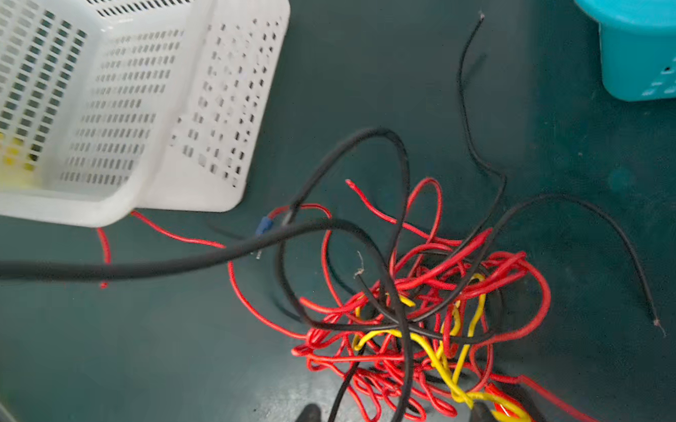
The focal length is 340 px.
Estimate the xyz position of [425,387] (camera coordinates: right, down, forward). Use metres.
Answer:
(0.052, 0.098, 0.192)

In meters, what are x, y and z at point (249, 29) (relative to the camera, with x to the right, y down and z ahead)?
(-0.063, -0.126, 0.276)

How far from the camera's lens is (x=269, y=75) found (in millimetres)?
313

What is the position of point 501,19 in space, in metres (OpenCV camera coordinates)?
(0.121, -0.131, 0.241)

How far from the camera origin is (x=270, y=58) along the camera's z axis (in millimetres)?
312

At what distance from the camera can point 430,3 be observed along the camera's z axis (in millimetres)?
273

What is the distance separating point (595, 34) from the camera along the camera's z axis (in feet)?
0.678

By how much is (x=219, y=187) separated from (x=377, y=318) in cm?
15.1

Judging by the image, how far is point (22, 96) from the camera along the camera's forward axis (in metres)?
0.422

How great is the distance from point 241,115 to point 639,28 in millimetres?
248

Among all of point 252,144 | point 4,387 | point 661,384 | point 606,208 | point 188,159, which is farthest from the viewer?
point 4,387

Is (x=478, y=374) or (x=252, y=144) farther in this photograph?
(x=252, y=144)

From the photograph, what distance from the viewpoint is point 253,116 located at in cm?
29.9

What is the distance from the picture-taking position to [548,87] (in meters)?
0.212

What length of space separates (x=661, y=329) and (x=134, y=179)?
11.08 inches

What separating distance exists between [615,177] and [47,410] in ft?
1.579

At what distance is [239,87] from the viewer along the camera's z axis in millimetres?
273

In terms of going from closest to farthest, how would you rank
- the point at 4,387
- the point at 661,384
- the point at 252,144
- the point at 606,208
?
1. the point at 661,384
2. the point at 606,208
3. the point at 252,144
4. the point at 4,387

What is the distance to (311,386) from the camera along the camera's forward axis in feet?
0.757

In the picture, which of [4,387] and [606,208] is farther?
[4,387]

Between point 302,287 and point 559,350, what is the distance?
0.170m

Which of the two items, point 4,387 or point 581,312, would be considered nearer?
point 581,312

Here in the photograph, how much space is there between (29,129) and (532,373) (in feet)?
1.717
